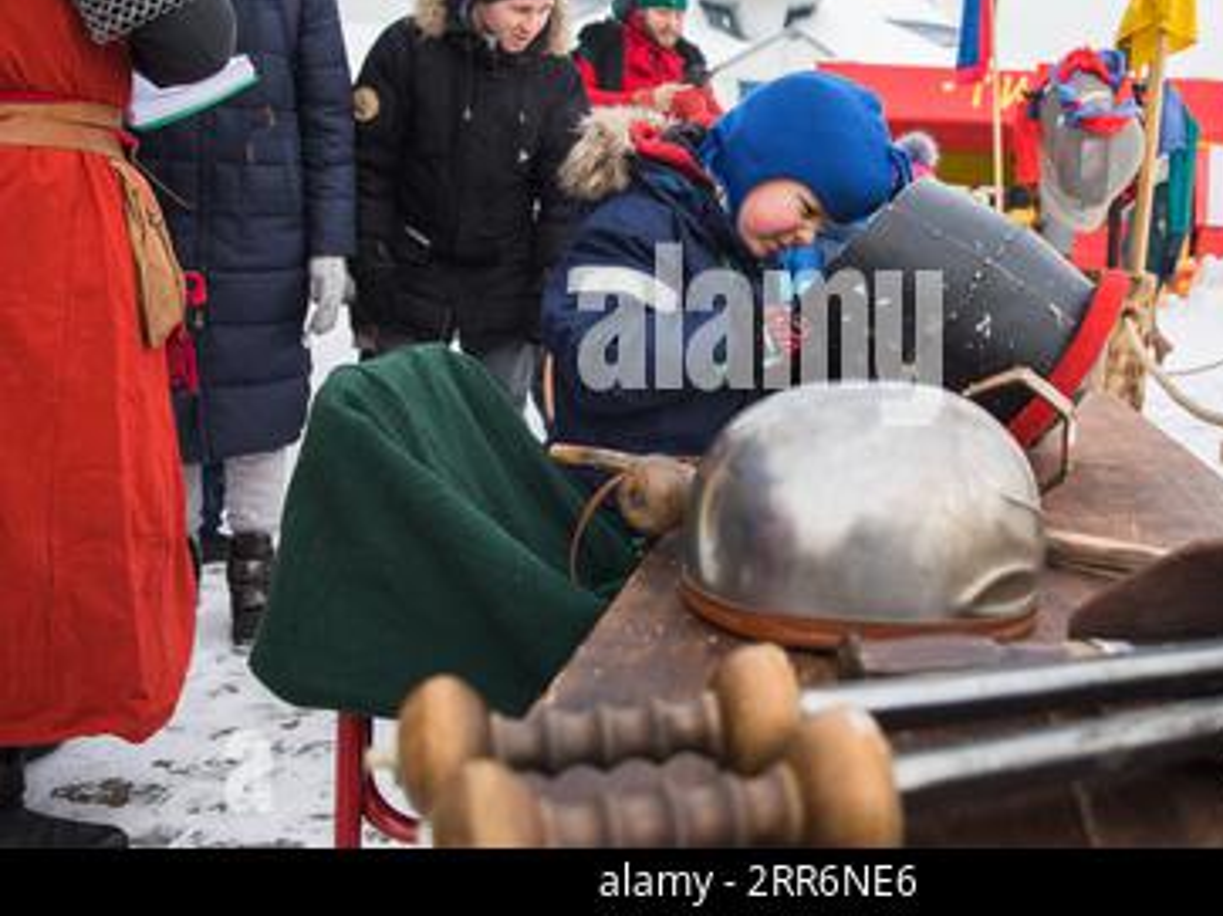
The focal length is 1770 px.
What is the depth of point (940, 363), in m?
2.019
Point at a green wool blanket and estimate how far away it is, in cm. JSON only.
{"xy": [427, 545], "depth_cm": 184.3}
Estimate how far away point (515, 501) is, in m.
2.105
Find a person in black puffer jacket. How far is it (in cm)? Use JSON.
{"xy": [467, 157], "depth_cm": 349.9}
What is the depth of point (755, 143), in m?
2.434
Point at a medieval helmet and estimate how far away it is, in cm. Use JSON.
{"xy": [869, 522], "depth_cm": 154.6}
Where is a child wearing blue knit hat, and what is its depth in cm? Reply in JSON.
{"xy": [694, 248], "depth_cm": 249.6}
